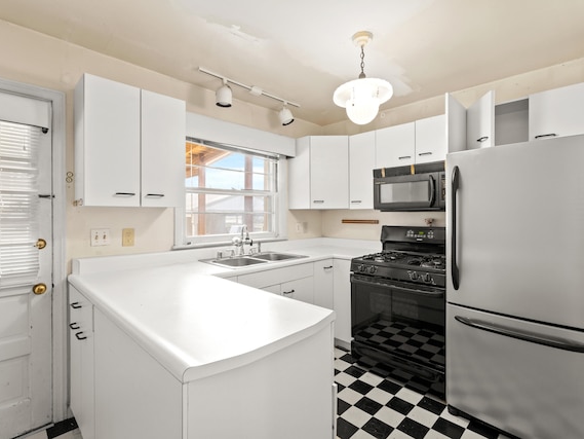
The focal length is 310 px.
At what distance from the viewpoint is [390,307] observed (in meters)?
2.30

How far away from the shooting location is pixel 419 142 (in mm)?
2648

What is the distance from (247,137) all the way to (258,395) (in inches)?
93.7

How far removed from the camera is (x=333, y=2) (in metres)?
1.56

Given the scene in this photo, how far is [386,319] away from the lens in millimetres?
2331

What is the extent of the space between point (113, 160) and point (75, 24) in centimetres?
78

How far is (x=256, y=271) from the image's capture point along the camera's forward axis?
2.22 m

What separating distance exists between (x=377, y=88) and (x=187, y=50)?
1266 mm

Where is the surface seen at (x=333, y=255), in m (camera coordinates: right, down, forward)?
(0.38, 0.33, 2.83)

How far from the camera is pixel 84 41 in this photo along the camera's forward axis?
1883 millimetres

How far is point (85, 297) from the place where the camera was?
152 centimetres

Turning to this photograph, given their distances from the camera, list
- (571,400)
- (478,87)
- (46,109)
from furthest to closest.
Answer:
(478,87)
(46,109)
(571,400)

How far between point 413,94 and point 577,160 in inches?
61.7

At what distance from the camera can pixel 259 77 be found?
2.40 metres

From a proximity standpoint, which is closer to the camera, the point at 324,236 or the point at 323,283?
the point at 323,283

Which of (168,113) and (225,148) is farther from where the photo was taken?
(225,148)

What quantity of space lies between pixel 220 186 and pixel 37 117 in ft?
4.52

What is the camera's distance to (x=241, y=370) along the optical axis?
2.72 ft

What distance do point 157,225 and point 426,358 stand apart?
2.17m

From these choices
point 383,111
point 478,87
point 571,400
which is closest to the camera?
point 571,400

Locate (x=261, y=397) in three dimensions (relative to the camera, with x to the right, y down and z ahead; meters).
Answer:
(-0.09, 0.51, 0.87)

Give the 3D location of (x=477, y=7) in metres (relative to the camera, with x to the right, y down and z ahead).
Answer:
(0.98, -1.12, 1.63)

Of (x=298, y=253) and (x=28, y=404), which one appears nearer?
(x=28, y=404)
